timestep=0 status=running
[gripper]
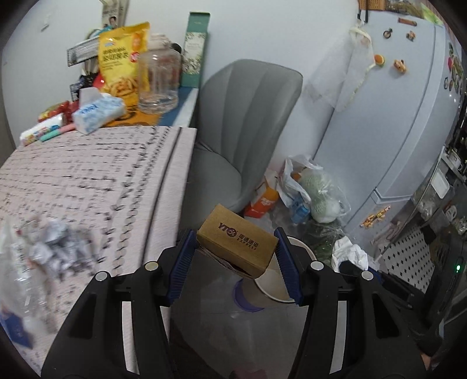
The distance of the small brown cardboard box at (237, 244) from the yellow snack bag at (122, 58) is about 0.636 metres.
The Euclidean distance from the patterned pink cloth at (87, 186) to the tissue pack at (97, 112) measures 0.237 metres.
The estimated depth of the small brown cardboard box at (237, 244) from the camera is 0.102 metres.
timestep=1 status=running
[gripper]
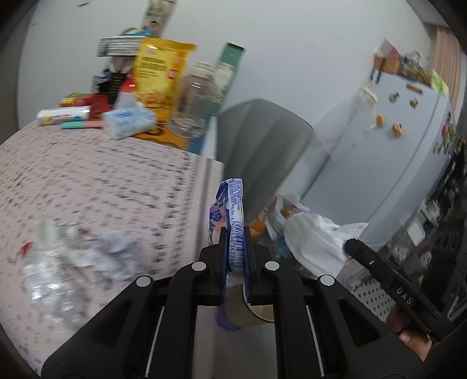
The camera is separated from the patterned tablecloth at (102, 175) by 0.274 metres.
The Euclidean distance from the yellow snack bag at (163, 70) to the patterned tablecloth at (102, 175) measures 0.414 metres.
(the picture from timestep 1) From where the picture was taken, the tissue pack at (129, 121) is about 0.375 metres away.
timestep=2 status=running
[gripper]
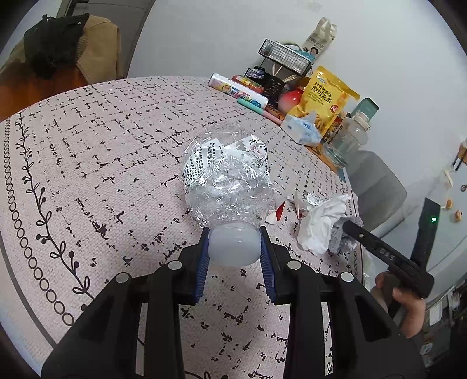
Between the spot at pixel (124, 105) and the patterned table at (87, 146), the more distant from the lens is the spot at pixel (124, 105).
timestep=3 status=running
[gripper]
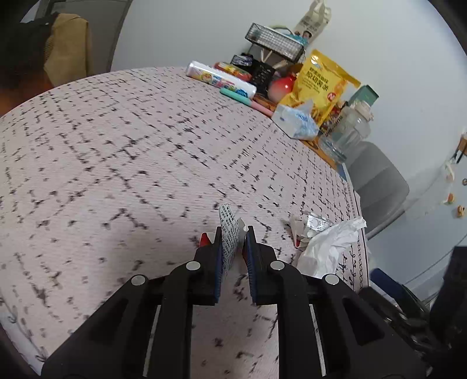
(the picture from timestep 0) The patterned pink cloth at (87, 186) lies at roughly 0.221 metres from the camera.
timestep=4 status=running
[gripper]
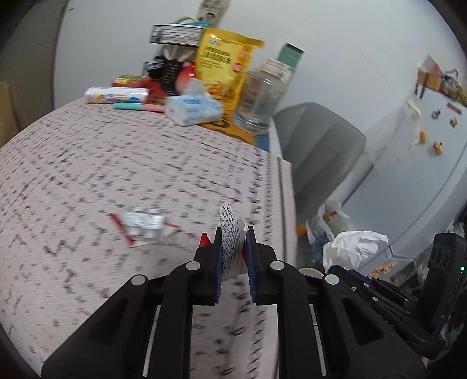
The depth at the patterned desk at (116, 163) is 0.249 metres.
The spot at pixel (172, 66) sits 0.593 metres from the camera.
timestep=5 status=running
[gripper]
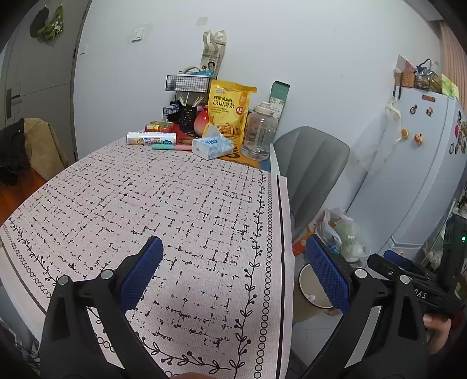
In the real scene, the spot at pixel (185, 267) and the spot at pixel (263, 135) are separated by 0.558 metres, point to point.
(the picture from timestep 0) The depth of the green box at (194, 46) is 0.553 metres.
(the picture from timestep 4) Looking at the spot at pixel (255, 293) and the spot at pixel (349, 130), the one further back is the spot at pixel (349, 130).
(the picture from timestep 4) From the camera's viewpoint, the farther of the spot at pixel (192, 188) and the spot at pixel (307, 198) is the spot at pixel (307, 198).
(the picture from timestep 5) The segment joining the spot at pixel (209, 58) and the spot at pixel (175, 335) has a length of 1.098 metres.
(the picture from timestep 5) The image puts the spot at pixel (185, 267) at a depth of 0.263 metres.
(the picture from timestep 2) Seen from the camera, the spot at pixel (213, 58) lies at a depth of 0.951 metres.
